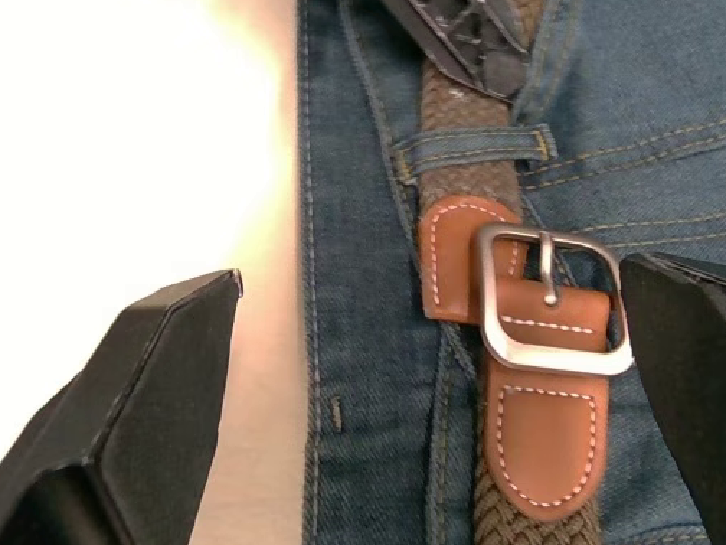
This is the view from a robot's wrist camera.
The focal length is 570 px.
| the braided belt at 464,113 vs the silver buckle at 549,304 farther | the braided belt |
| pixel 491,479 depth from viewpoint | 12.5 cm |
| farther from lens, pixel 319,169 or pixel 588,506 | pixel 319,169 |
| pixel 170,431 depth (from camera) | 7.4 cm |
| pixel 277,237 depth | 17.8 cm |
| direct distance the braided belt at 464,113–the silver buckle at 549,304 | 6.4 cm |
